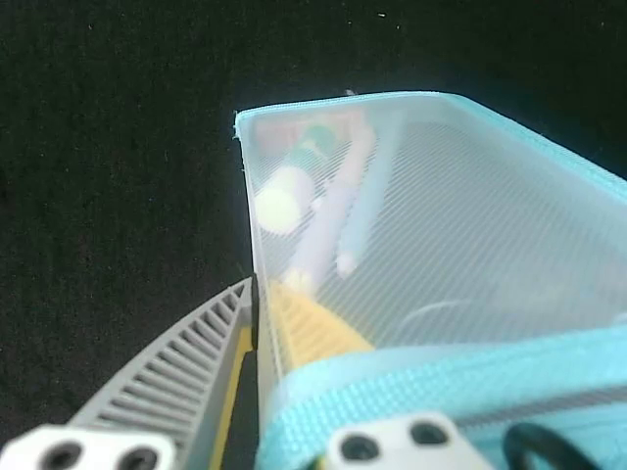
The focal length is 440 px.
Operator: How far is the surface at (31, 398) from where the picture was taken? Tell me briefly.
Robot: 262 mm, roughly.
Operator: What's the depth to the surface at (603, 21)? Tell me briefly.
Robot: The camera is 243 mm from the surface at (603, 21).
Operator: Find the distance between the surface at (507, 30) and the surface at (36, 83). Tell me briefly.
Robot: It's about 252 mm.
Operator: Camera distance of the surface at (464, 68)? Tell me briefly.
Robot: It's 243 mm away.
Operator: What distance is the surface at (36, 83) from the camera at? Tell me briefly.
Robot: About 235 mm from the camera.
